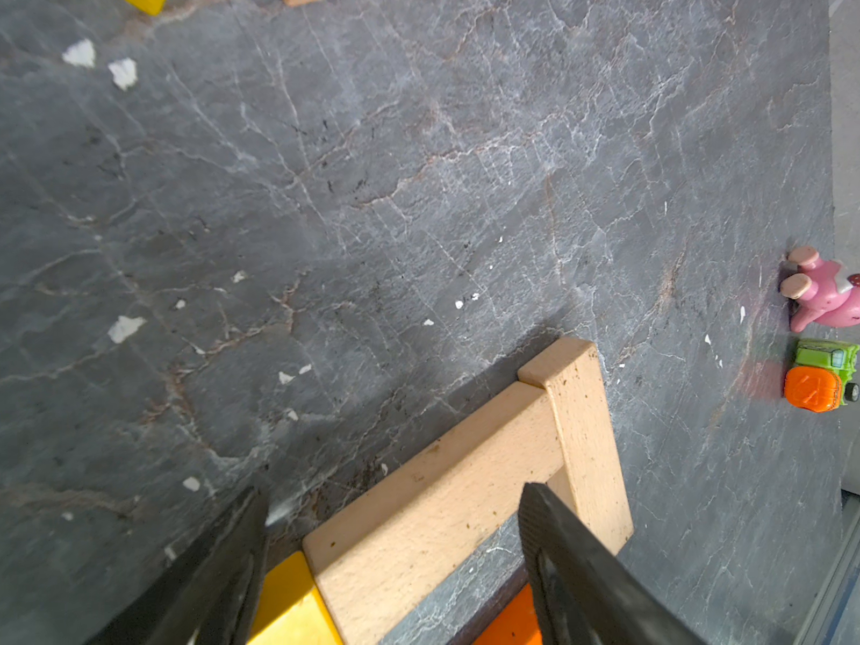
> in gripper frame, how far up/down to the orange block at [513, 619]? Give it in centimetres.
down 7.3 cm
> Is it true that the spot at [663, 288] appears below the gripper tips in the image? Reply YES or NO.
NO
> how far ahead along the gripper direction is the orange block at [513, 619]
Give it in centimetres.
roughly 1.0 cm
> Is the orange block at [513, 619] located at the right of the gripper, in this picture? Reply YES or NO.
YES
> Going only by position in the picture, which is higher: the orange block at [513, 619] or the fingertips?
the fingertips
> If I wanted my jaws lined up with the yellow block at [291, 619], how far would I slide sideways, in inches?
left 1.0 in
